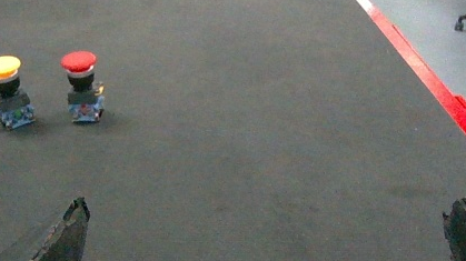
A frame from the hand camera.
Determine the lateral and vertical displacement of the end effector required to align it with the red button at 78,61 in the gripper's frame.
17.4 cm to the left, 12.9 cm down
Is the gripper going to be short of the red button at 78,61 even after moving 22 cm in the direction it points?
yes
